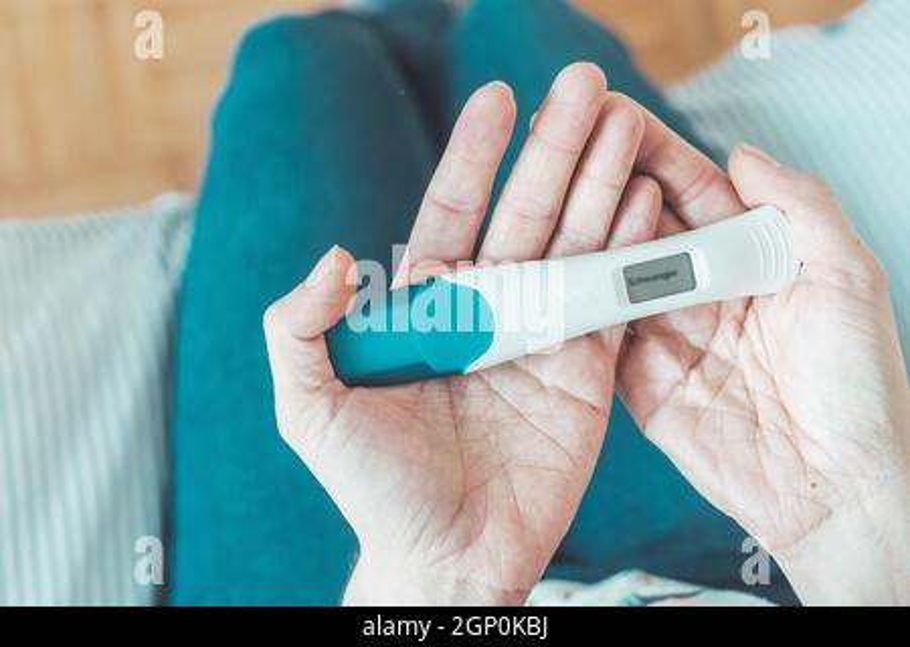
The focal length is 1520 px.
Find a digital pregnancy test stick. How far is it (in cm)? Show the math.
Position in the image: (557, 300)
Edge pixels: (330, 352), (791, 247)
Size in the image = √((791 - 330)² + (352 - 247)²) = 473 px
Physical size ≈ 14.2 cm
Depth = focal length × physical size / size in the image = 1520 × 14.2 / 473 = 45.6 cm
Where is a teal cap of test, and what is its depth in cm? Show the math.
Position in the image: (411, 334)
Edge pixels: (330, 354), (492, 316)
Size in the image = √((492 - 330)² + (354 - 316)²) = 166 px
Physical size ≈ 4.9 cm
Depth = focal length × physical size / size in the image = 1520 × 4.9 / 166 = 44.9 cm
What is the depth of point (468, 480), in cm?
46.1
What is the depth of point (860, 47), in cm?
61.9
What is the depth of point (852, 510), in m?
0.47
